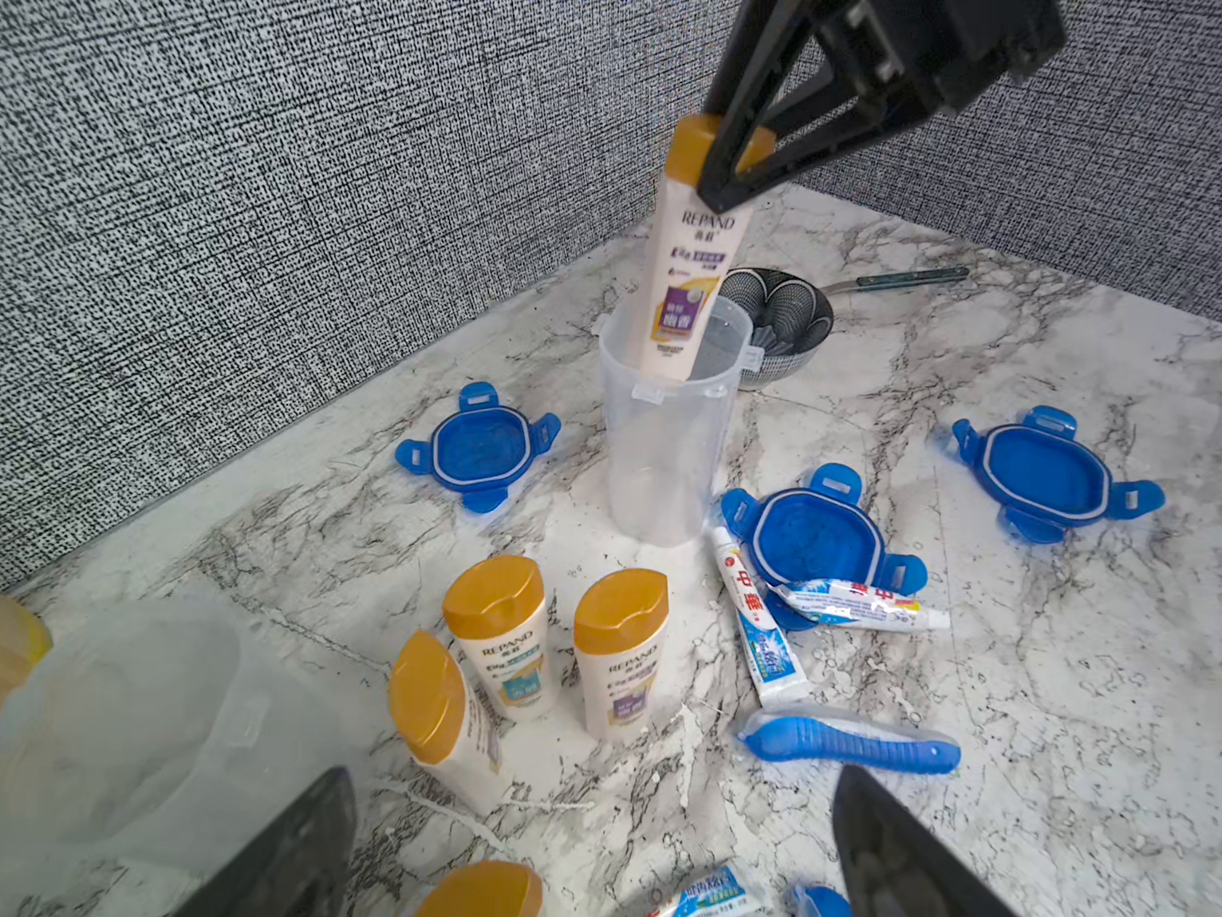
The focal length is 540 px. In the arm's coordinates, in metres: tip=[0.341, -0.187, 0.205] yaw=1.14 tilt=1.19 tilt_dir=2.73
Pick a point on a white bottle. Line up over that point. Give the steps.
White bottle: pixel (687, 282)
Going straight down, the gripper lands at: (601, 910)
Gap right in the image: about 0.047 m
Gap up in the image: about 0.195 m
Image right, in the arm's axes = (cos(yaw), sin(yaw)) = (cos(1.14), sin(1.14)) = (0.418, 0.909)
Image up, in the arm's axes = (-sin(yaw), cos(yaw)) = (-0.909, 0.418)
Move = gap right * image right + gap up * image up = 0.047 * (0.418, 0.909) + 0.195 * (-0.909, 0.418) = (-0.158, 0.124) m
New position = tip + move = (0.341, -0.187) + (-0.158, 0.124) = (0.183, -0.063) m
Distance to move = sqrt((-0.158)^2 + 0.124^2) = 0.201 m
Lined up already (within 0.02 m)? 0.201 >= 0.02, so no
